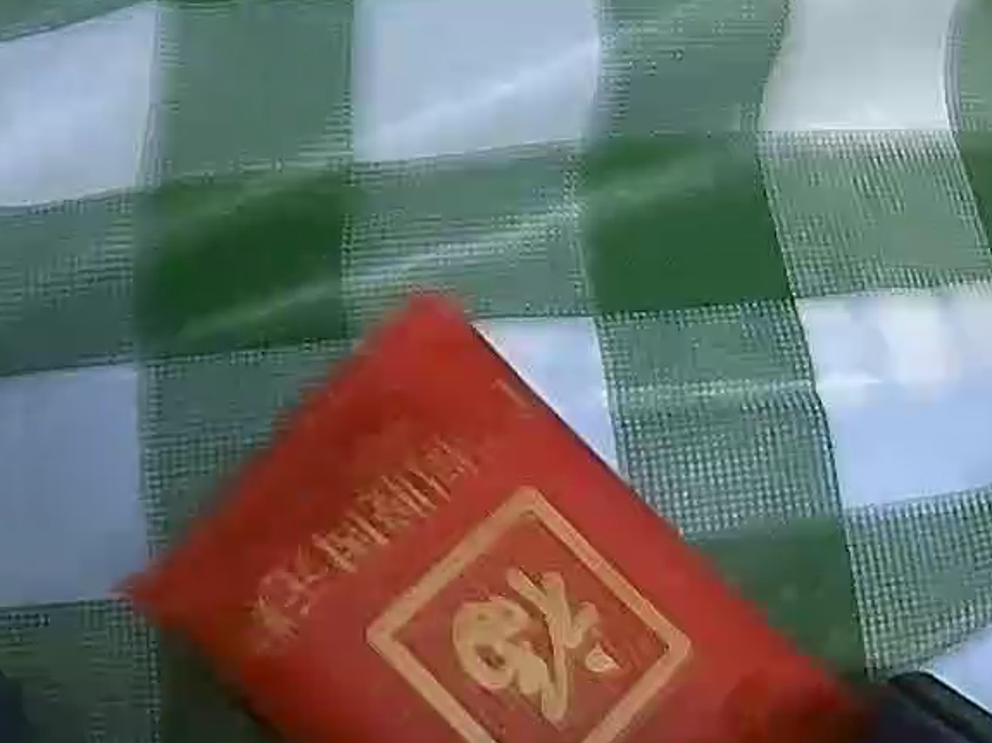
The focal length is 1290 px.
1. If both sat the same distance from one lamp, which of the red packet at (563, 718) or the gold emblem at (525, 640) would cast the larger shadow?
the red packet
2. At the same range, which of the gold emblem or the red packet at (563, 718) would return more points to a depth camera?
the red packet
